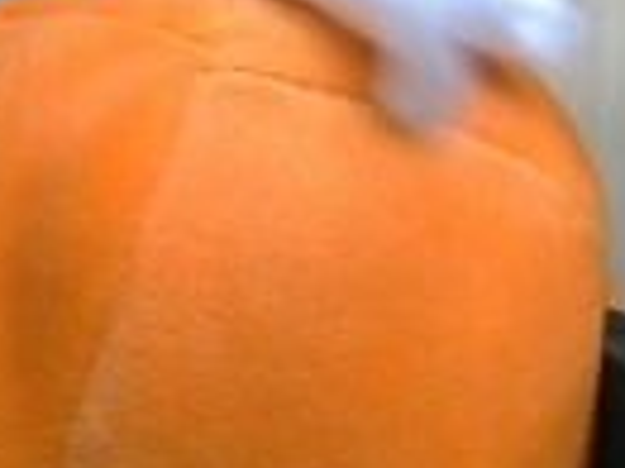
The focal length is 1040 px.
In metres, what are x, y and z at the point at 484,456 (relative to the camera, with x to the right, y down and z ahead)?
(0.012, 0.016, 0.079)

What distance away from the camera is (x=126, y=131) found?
0.254 feet

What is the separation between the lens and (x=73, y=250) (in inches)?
2.95

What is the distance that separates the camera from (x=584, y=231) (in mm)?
89

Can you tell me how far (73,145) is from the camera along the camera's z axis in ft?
0.255

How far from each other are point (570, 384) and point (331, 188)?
26 millimetres

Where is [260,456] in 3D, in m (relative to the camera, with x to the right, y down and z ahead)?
(-0.004, 0.016, 0.074)

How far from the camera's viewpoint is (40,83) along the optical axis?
80 mm

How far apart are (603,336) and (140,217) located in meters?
0.044

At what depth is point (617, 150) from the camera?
1.134 ft

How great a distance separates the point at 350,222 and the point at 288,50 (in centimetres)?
1.5

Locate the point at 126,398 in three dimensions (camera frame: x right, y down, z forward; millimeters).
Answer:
(-13, 12, 73)

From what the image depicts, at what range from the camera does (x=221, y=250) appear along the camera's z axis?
75 mm

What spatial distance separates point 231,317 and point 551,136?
32 mm

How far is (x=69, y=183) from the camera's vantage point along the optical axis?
3.02 inches

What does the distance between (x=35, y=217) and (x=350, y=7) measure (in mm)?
29

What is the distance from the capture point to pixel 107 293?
0.073 metres
